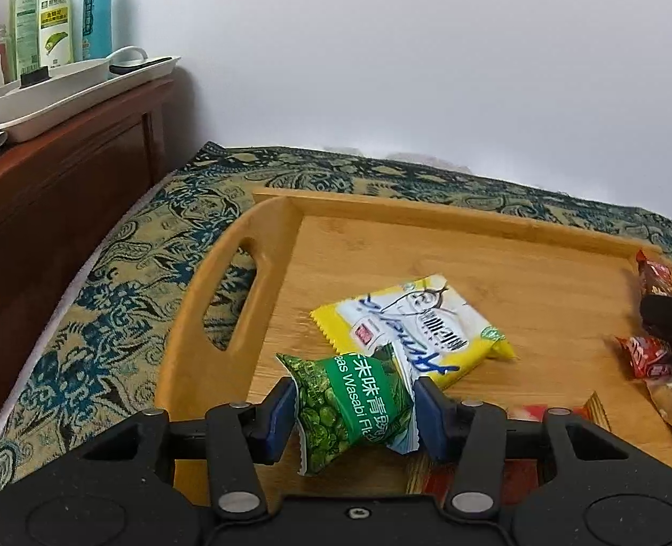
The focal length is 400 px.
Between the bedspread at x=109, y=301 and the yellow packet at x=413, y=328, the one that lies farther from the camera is the bedspread.
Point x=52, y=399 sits 177 millimetres from the camera.
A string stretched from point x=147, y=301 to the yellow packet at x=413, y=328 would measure 167 millimetres.
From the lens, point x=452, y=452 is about 93 millimetres away.
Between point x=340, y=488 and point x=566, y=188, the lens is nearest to point x=340, y=488.
